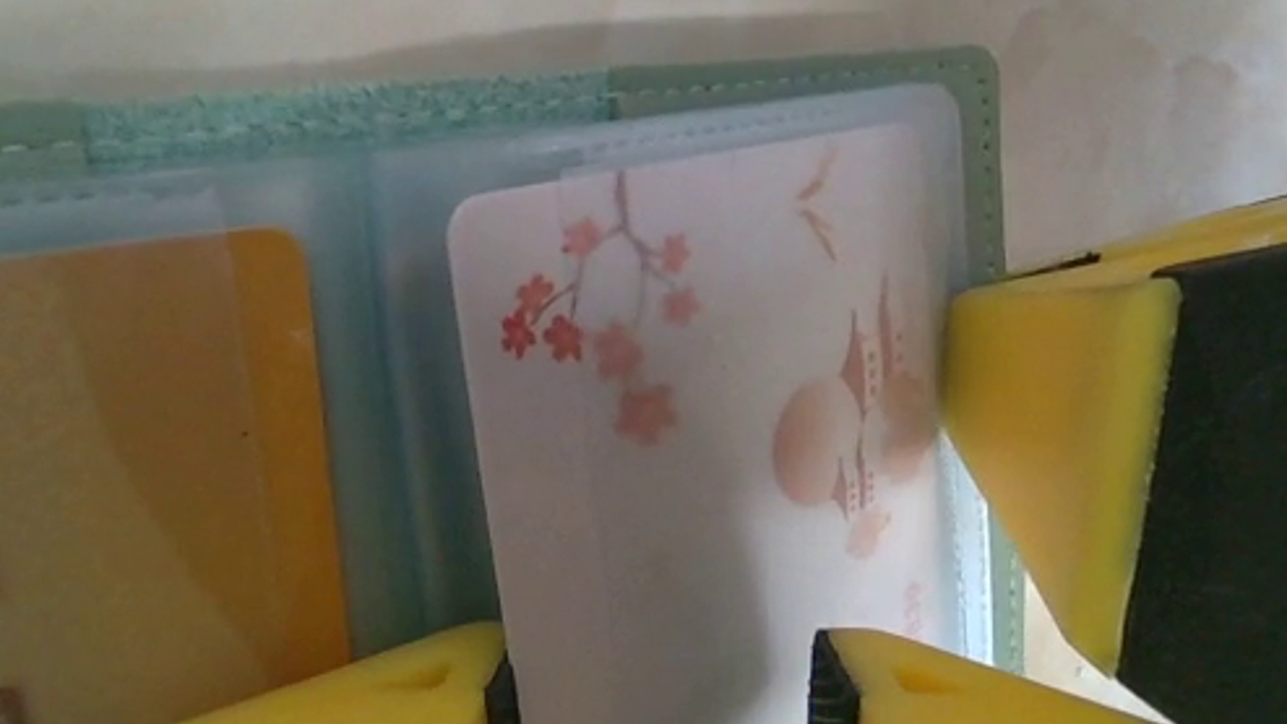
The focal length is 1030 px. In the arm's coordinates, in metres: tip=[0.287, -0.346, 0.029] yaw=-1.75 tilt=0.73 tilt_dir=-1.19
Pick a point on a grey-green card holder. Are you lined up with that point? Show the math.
Grey-green card holder: pixel (793, 84)
Spot straight below the gripper: (676, 674)
Gap right in the image ≈ 0.025 m
Gap up in the image ≈ 0.055 m
Image right, in the arm's axes = (cos(yaw), sin(yaw)) = (cos(-1.75), sin(-1.75)) = (-0.178, -0.984)
Image up, in the arm's axes = (-sin(yaw), cos(yaw)) = (0.984, -0.178)
Move = gap right × image right + gap up × image up = 0.025 × (-0.178, -0.984) + 0.055 × (0.984, -0.178) = (0.050, -0.034) m
Target = tip + move = (0.287, -0.346) + (0.050, -0.034) = (0.337, -0.380) m
Distance to move = √(0.050² + (-0.034)²) = 0.060 m
Lined up (within 0.02 m)? 0.060 ≥ 0.02, so no
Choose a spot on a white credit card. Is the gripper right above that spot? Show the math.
White credit card: pixel (689, 423)
Spot straight below the gripper: (676, 674)
Gap right in the image ≈ 0.002 m
Gap up in the image ≈ 0.023 m
Image right, in the arm's axes = (cos(yaw), sin(yaw)) = (cos(-1.75), sin(-1.75)) = (-0.178, -0.984)
Image up, in the arm's axes = (-sin(yaw), cos(yaw)) = (0.984, -0.178)
Move = gap right × image right + gap up × image up = 0.002 × (-0.178, -0.984) + 0.023 × (0.984, -0.178) = (0.022, -0.006) m
Target = tip + move = (0.287, -0.346) + (0.022, -0.006) = (0.309, -0.352) m
Distance to move = √(0.022² + (-0.006)²) = 0.023 m
Lined up (within 0.02 m)? 0.023 ≥ 0.02, so no
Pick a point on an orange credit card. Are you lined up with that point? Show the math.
Orange credit card: pixel (87, 449)
Spot straight below the gripper: (676, 674)
Gap right in the image ≈ -0.045 m
Gap up in the image ≈ 0.025 m
Image right, in the arm's axes = (cos(yaw), sin(yaw)) = (cos(-1.75), sin(-1.75)) = (-0.178, -0.984)
Image up, in the arm's axes = (-sin(yaw), cos(yaw)) = (0.984, -0.178)
Move = gap right × image right + gap up × image up = -0.045 × (-0.178, -0.984) + 0.025 × (0.984, -0.178) = (0.033, 0.040) m
Target = tip + move = (0.287, -0.346) + (0.033, 0.040) = (0.320, -0.306) m
Distance to move = √(0.033² + 0.040²) = 0.052 m
Lined up (within 0.02 m)? 0.052 ≥ 0.02, so no
